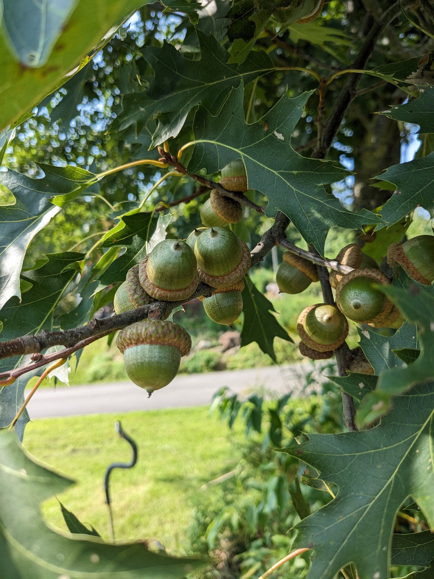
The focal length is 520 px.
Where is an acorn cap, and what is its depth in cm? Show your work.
Pixel: (154, 335)
Edges: (118, 334), (190, 337)
Apparent span = sqrt((190 - 118)^2 + (337 - 334)^2) = 72 px
Physical span: about 2.2 cm
Depth = focal length * physical span / apparent span = 520 * 2.2 / 72 = 15.9 cm
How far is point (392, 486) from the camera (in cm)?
14.3
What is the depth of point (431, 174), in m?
0.169
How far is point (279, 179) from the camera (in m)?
0.181
